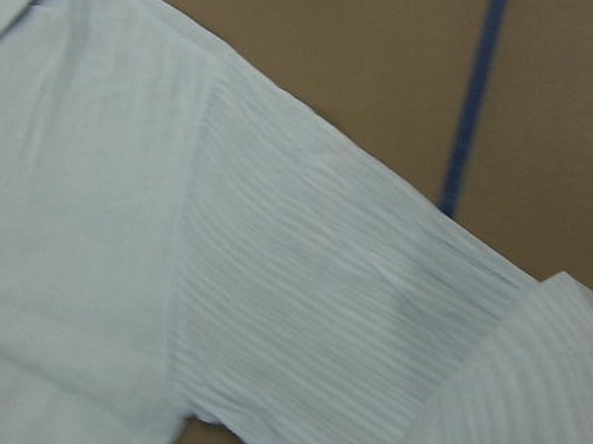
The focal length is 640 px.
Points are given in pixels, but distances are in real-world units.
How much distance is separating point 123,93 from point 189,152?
7.5 centimetres

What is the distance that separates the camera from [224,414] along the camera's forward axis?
35.6cm

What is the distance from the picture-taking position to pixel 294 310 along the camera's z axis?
1.157 ft

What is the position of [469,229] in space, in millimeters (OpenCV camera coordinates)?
(90, 4, 329)

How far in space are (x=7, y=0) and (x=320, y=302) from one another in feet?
1.113

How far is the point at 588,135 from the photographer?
0.316 meters

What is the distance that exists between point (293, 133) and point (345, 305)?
104 mm

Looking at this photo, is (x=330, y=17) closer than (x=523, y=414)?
No

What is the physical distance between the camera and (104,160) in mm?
421

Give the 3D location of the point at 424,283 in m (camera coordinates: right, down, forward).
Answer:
(0.066, 0.032, 0.331)

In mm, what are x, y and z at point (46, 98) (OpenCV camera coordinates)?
(-176, -87, 450)

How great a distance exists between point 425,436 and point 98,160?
301 millimetres

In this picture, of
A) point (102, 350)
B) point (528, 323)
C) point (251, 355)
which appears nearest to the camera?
point (528, 323)

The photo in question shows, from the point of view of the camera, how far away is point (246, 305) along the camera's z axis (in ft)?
1.190

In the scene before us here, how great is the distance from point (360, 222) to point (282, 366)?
8.9cm

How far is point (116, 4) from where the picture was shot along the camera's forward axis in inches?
17.51

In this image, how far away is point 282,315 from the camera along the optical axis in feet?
1.163

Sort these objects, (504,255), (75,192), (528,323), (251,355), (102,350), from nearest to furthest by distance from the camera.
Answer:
(528,323)
(504,255)
(251,355)
(102,350)
(75,192)

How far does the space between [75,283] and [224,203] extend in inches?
4.49

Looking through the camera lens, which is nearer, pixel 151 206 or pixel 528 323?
pixel 528 323

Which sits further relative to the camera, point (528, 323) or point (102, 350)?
point (102, 350)

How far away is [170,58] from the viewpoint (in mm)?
418

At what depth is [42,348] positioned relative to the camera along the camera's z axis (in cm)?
40.5
